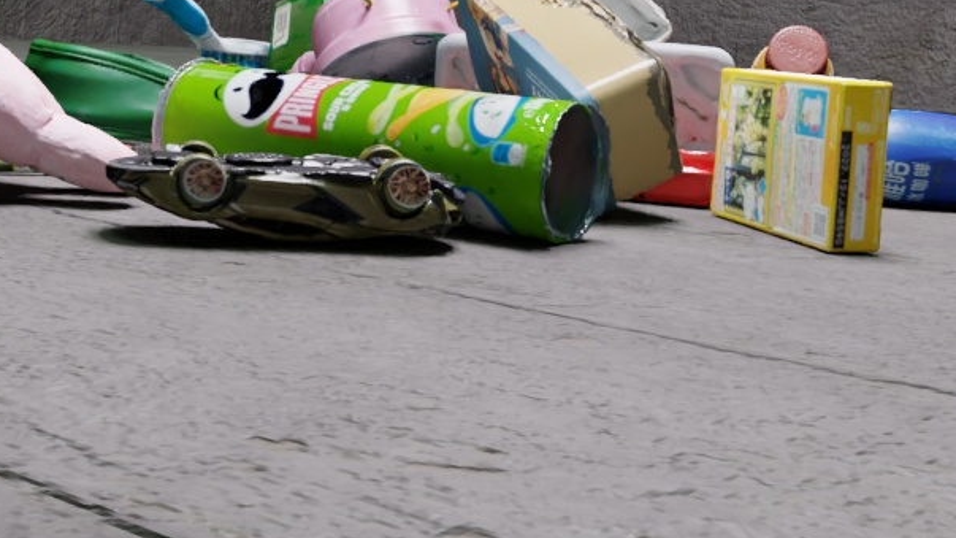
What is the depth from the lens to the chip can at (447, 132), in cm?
74.2
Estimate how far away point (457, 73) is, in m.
0.889
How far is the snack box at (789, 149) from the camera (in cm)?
78.8
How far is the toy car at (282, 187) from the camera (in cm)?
64.5
